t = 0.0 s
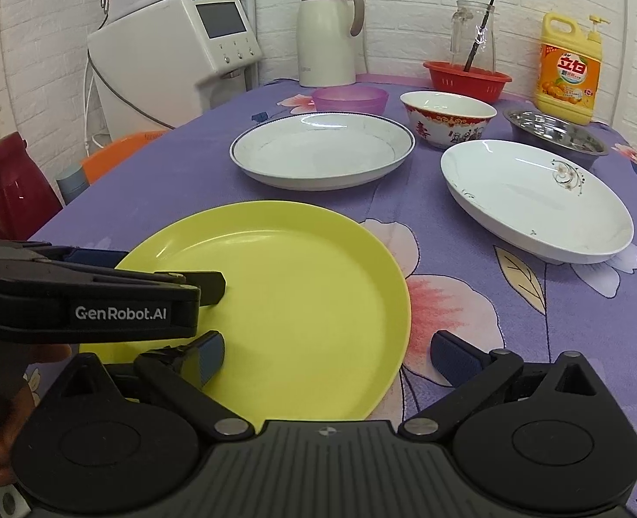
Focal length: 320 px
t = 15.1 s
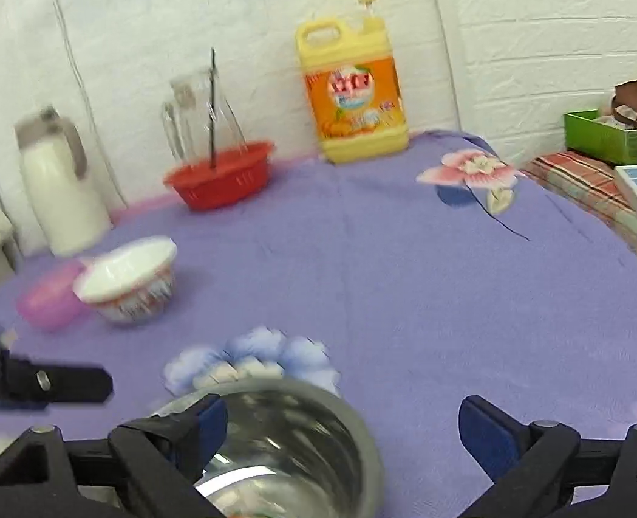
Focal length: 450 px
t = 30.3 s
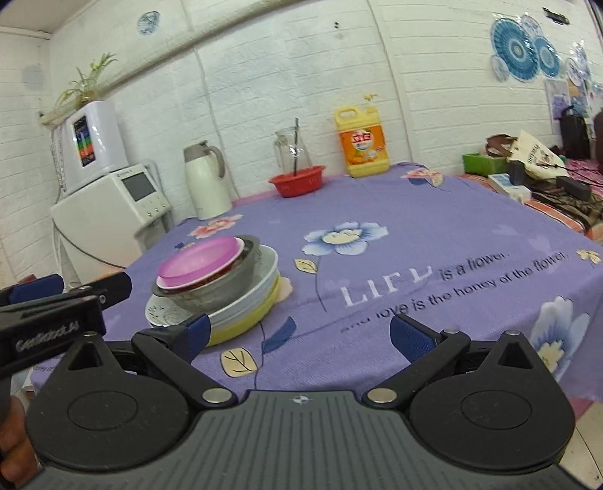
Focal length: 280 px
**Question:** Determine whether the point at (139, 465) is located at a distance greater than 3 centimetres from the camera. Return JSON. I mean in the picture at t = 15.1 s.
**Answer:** {"result": true}

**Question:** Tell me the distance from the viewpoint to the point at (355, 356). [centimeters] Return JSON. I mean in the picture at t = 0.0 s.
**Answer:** {"result_cm": 14.8}

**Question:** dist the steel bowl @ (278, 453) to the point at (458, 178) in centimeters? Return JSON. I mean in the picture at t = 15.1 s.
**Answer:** {"result_cm": 41.0}

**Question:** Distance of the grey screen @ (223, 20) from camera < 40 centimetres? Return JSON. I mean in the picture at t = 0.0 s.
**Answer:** {"result": false}

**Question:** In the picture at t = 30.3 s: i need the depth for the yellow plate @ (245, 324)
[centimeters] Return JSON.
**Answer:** {"result_cm": 27.4}

